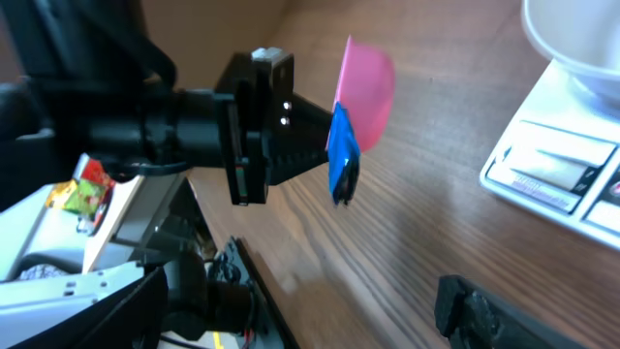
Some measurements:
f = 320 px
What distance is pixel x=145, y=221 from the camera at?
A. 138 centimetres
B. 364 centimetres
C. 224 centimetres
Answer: C
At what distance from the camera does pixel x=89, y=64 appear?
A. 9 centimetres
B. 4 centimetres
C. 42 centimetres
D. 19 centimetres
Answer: D
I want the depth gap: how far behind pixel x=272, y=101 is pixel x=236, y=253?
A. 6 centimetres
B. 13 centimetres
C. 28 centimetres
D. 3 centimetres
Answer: C
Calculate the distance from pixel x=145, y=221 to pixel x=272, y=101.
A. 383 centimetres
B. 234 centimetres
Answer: B
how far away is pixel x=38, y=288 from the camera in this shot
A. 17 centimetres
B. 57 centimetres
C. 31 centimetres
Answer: C
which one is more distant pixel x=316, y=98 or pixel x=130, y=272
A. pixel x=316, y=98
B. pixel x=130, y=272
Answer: A
